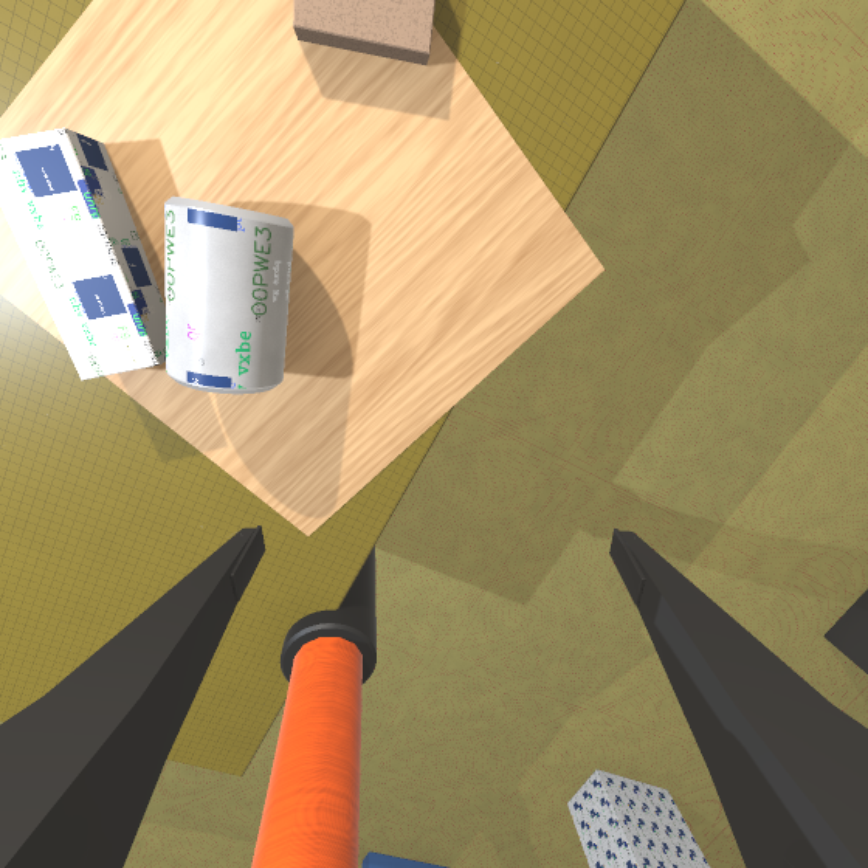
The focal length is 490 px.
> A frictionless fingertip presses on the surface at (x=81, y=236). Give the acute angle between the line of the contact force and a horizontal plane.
approximately 90 deg
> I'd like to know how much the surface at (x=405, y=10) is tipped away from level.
approximately 0 deg
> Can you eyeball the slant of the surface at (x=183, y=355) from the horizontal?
approximately 29 deg
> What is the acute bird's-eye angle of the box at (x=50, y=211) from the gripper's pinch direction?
approximately 80 deg
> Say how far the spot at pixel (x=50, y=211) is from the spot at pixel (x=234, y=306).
approximately 120 millimeters
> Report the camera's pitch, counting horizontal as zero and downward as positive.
approximately 68 deg
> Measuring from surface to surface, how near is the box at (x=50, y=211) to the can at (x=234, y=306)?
approximately 4 millimeters
